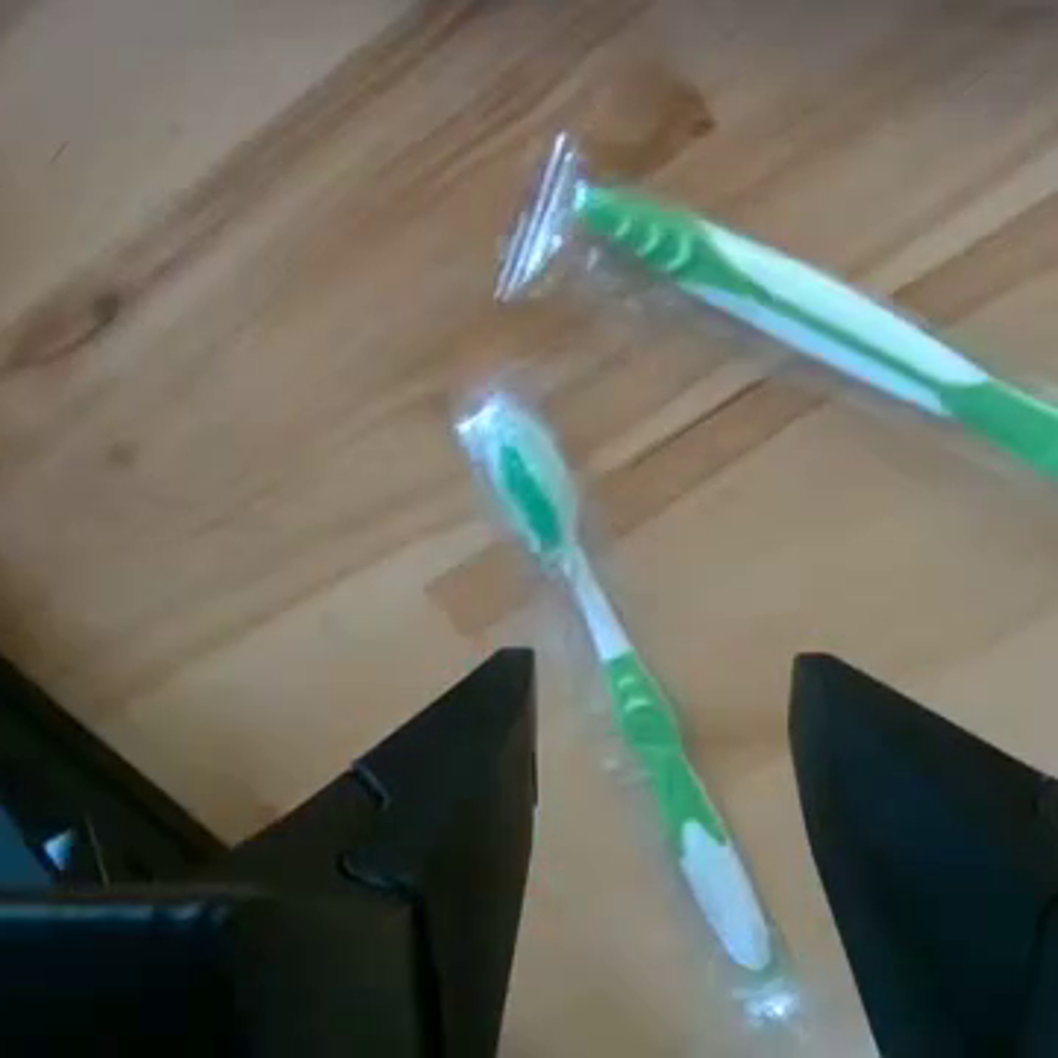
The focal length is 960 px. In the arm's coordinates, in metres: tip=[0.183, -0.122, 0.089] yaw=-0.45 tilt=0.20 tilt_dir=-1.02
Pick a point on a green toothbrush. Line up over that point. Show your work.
Green toothbrush: pixel (624, 721)
Going straight down, the gripper lands at: (555, 455)
Gap right in the picture ≈ 0.014 m
Gap up in the picture ≈ -0.064 m
Picture right, in the arm's axes = (cos(yaw), sin(yaw)) = (cos(-0.45), sin(-0.45)) = (0.900, -0.435)
Picture up, in the arm's axes = (-sin(yaw), cos(yaw)) = (0.435, 0.900)
Move = gap right × picture right + gap up × picture up = 0.014 × (0.900, -0.435) + (-0.064) × (0.435, 0.900) = (-0.015, -0.064) m
Goal = tip + move = (0.183, -0.122) + (-0.015, -0.064) = (0.168, -0.186) m
Distance to move = √((-0.015)² + (-0.064)²) = 0.066 m
Already lined up (within 0.02 m)? 0.066 ≥ 0.02, so no
